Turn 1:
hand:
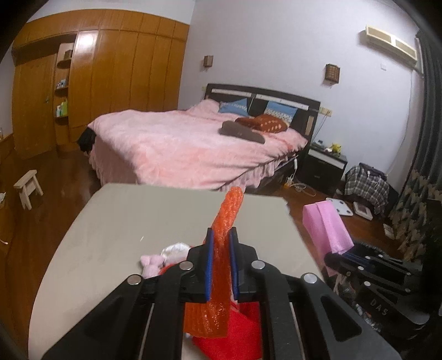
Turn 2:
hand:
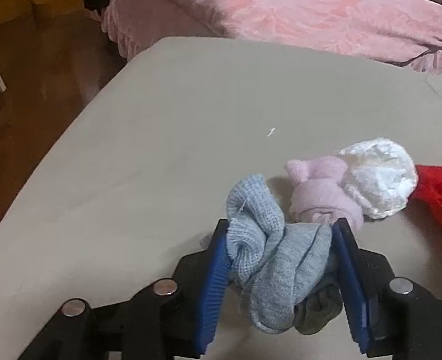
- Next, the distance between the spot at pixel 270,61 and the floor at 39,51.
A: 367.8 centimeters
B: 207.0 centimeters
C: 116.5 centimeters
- B
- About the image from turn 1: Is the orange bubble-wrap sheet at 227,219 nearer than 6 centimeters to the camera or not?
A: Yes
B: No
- B
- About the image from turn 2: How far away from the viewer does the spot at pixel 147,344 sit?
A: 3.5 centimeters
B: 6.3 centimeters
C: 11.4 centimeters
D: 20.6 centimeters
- B
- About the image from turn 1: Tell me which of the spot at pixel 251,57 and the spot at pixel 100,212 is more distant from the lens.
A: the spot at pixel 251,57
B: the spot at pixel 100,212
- A
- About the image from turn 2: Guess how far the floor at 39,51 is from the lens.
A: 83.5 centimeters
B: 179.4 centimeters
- B
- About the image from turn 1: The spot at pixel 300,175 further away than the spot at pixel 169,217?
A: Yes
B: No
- A
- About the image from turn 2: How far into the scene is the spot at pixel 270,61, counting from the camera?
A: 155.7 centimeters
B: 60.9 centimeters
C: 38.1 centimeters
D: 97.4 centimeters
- C
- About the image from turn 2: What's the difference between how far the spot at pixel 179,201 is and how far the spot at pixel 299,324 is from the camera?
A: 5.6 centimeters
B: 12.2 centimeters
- B
